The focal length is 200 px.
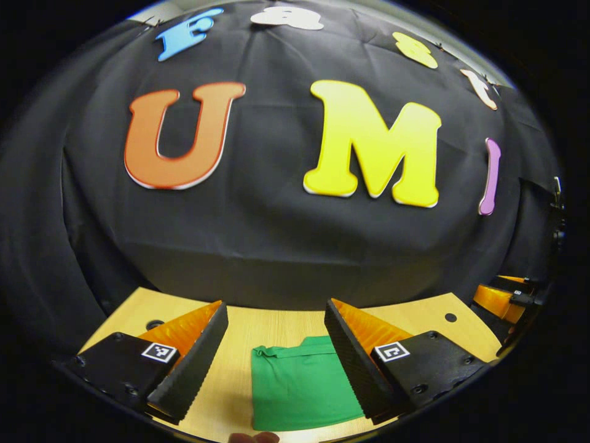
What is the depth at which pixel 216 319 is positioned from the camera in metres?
0.11

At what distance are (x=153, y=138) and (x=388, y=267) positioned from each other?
648 mm

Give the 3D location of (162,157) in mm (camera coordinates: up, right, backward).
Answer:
(161, -282, -334)

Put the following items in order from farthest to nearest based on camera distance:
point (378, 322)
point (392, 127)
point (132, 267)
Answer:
point (132, 267)
point (392, 127)
point (378, 322)

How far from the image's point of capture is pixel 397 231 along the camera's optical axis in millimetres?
401

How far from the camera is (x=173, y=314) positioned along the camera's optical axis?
357mm

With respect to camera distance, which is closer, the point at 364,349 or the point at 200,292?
the point at 364,349

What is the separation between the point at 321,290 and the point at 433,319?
0.38 meters

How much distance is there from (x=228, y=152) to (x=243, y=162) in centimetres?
4.0

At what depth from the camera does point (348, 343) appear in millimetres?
84

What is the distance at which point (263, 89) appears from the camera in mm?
322

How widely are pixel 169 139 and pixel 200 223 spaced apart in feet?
0.74

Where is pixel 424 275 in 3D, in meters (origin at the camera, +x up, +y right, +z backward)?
(-0.168, 0.370, -0.451)

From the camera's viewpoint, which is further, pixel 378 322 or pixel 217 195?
pixel 217 195

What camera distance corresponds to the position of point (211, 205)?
36.8 cm

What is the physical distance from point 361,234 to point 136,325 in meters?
0.56

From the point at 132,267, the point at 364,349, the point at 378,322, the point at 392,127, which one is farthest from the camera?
the point at 132,267

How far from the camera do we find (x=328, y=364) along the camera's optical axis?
281 mm

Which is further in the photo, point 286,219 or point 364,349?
point 286,219

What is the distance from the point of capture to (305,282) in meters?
0.43

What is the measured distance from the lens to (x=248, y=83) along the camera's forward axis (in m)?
0.32

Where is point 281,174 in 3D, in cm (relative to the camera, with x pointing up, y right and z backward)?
(10.2, -2.5, -36.4)

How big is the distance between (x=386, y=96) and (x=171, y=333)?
21.57 inches
